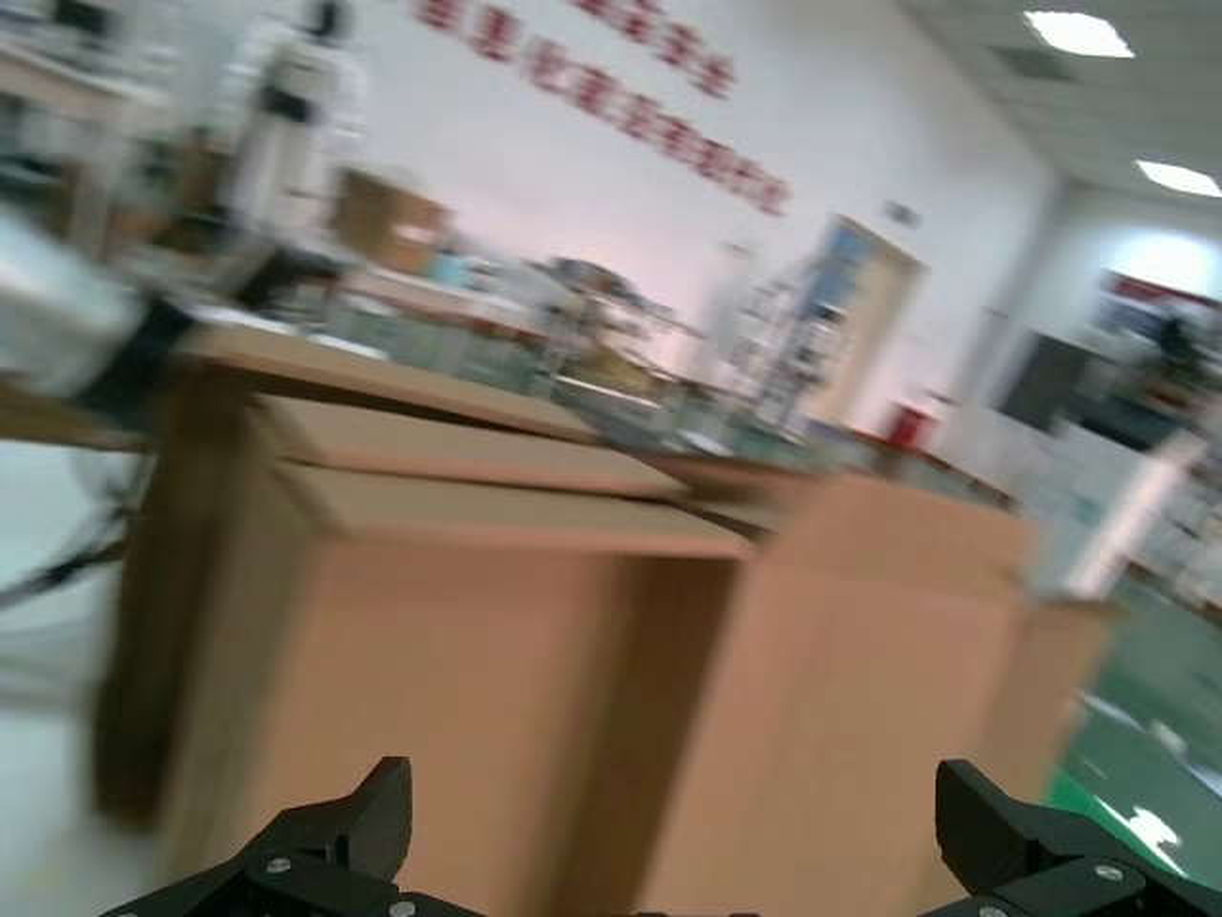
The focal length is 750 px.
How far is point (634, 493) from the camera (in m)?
0.342
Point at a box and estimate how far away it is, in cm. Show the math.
Pixel: (388, 224)
Opposite edges: (339, 205), (436, 244)
Size in pixels = √((436 - 339)² + (244 - 205)²) = 105 px
Physical size ≈ 39.9 cm
Depth = focal length · physical size / size in pixels = 750 · 39.9 / 105 = 285.0 cm
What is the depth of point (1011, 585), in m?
0.391
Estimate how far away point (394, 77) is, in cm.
453.5
